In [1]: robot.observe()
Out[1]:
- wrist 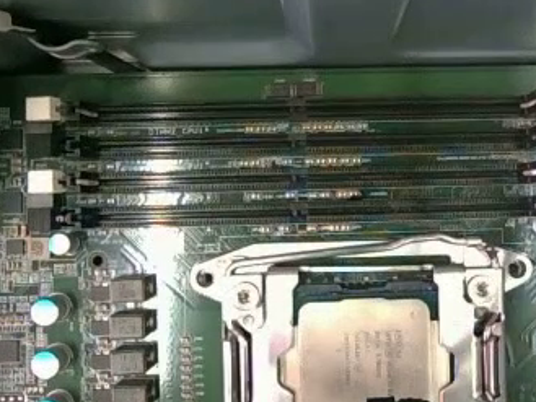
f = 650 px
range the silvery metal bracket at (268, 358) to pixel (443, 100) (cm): 9.3
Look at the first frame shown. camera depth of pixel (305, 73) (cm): 19.5
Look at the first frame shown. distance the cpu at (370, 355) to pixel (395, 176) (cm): 5.3
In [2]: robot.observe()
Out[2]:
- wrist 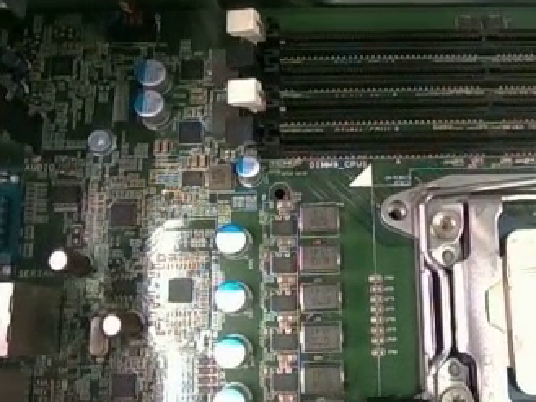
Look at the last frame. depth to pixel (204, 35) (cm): 19.2
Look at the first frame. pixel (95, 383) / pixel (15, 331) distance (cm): 2.8
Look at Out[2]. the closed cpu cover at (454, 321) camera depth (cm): 16.5
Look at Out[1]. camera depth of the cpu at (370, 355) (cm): 18.6
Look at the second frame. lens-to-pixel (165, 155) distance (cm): 18.6
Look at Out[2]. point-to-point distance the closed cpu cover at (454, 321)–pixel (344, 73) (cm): 7.5
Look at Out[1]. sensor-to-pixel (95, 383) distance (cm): 20.2
